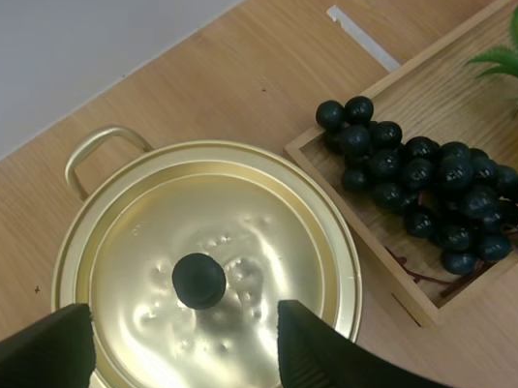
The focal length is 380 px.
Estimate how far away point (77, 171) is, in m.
0.32
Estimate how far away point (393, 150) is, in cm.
25.4
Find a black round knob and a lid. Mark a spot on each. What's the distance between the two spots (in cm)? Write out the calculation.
Black round knob: pixel (198, 277), depth: about 18.5 cm
Lid: pixel (174, 379), depth: about 20.2 cm
Gap across the image: about 5.9 cm
Depth gap = 20.2 - 18.5 = 1.7 cm
Total distance = sqrt(gap across the image^2 + depth gap^2) = sqrt(5.9^2 + 1.7^2) = 6.1 cm
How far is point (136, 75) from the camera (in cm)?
33.7
